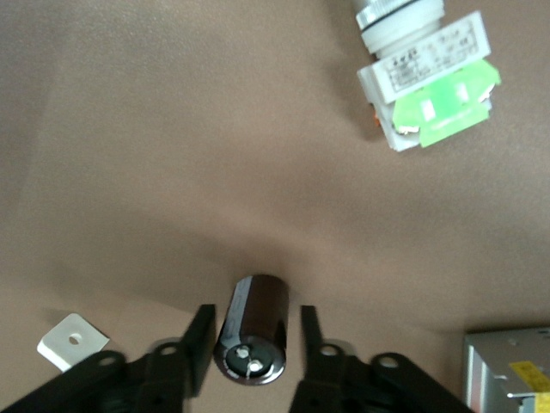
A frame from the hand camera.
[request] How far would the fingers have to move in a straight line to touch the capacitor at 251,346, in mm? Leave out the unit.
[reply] 41
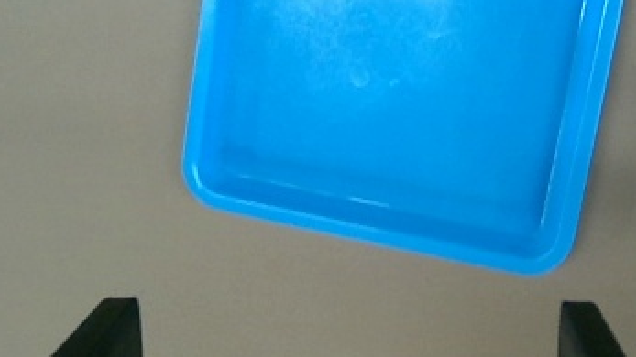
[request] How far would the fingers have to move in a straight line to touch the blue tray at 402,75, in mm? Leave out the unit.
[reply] 440
